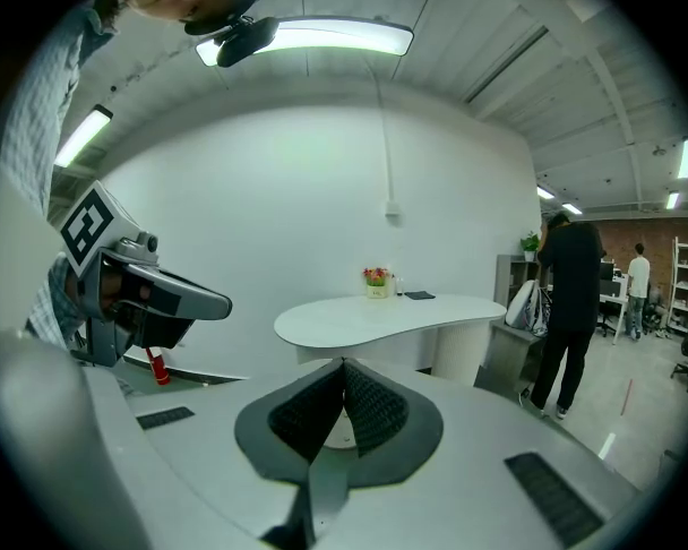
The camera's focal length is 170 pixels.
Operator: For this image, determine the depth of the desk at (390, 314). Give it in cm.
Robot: 77 centimeters
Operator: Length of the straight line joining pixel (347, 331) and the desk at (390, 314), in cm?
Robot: 26 centimeters
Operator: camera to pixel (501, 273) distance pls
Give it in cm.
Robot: 114 centimeters
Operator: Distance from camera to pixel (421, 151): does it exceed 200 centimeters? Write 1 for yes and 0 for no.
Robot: 0
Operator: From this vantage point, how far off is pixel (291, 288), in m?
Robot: 1.08 meters
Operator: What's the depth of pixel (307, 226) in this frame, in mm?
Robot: 1055 millimeters
